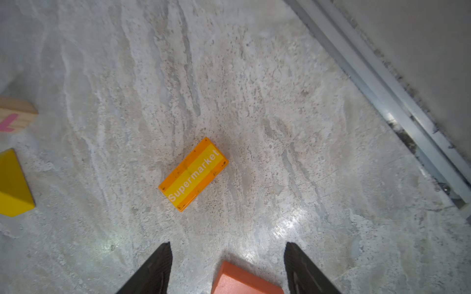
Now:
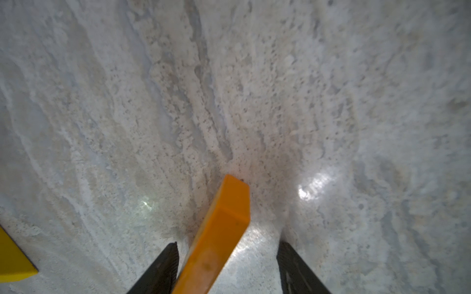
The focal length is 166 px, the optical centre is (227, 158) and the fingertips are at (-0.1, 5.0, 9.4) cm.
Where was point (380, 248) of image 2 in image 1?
[284, 175]
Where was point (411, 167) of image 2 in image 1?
[291, 123]
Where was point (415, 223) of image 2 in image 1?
[299, 157]
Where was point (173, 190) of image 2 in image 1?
[162, 134]
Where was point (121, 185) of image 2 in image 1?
[127, 130]
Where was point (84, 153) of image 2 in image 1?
[108, 107]
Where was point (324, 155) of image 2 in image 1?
[249, 115]
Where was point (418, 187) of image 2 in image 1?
[296, 134]
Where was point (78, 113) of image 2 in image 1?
[111, 83]
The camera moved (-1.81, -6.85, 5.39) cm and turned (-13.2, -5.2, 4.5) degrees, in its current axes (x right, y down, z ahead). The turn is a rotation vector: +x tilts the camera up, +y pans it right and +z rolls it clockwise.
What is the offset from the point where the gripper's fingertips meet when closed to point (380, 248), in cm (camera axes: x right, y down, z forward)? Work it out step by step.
Same point in image 1: (284, 175)
Lens distortion: small
With the camera's turn undone = (284, 175) rotated by (13.2, 5.2, -4.5) degrees = (302, 131)
Shift in y = 131 - 248 = -117 px
Pixels from centre = 131 - 158 = -27 px
Depth = (focal length × move down - pixels from centre × move ahead) / shift = (166 × (-6.85) - (-27) × 5.39) / (-117) = (-1137.1 - (-145.53)) / (-117) = -991.57 / (-117) = 8.5 cm
Right of the camera ≈ 7.9 cm
Down from the camera ≈ 4.3 cm
Offset = (right, down, depth) - fingertips = (7.9, 4.3, 8.5) - (-0.1, 5.0, 9.4) = (8.0, -0.7, -0.9) cm
Between the fingers? no
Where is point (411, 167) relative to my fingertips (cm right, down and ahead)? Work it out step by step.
Same point in image 1: (291, 123)
Lens distortion: small
With the camera's turn undone = (291, 123) rotated by (13.2, 5.2, -4.5) degrees = (311, 71)
Shift in x = 311 - 411 = -100 px
Pixels from centre = 311 - 227 = 84 px
Depth = (focal length × move right - pixels from centre × move ahead) / shift = (166 × (-1.81) - 84 × 5.39) / (-100) = (-300.46 - 452.76) / (-100) = -753.22 / (-100) = 7.5 cm
Right of the camera = (x - centre x) × depth / focal length = (411 - 227) × 7.5 / 166 = 8.3 cm
Down from the camera = (y - centre y) × depth / focal length = (167 - 158) × 7.5 / 166 = 0.4 cm
Offset = (right, down, depth) - fingertips = (8.3, 0.4, 7.5) - (-0.1, 5.0, 9.4) = (8.4, -4.6, -1.9) cm
Between the fingers? no
